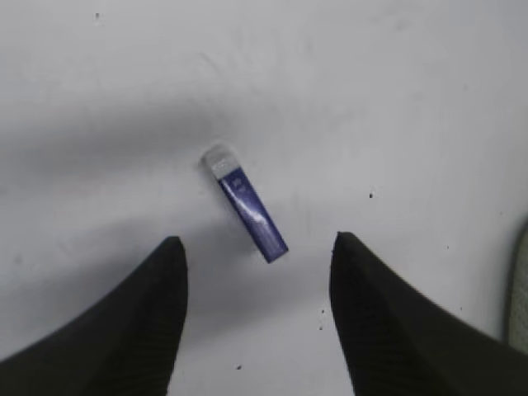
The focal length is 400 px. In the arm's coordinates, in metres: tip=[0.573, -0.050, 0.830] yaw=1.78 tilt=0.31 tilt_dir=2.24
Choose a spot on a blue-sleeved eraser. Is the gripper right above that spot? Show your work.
Blue-sleeved eraser: pixel (245, 205)
Going straight down, the gripper lands at: (222, 204)
Offset right in the picture ~ 0.006 m
Offset up in the picture ~ 0.005 m
Picture right, in the arm's axes = (cos(yaw), sin(yaw)) = (cos(1.78), sin(1.78)) = (-0.208, 0.978)
Picture up, in the arm's axes = (-sin(yaw), cos(yaw)) = (-0.978, -0.208)
Move = offset right * picture right + offset up * picture up = 0.006 * (-0.208, 0.978) + 0.005 * (-0.978, -0.208) = (-0.006, 0.005) m
Target = tip + move = (0.573, -0.050) + (-0.006, 0.005) = (0.567, -0.045) m
Distance to move = sqrt((-0.006)**2 + 0.005**2) = 0.008 m
Lined up (within 0.02 m)? 0.008 < 0.02, so yes
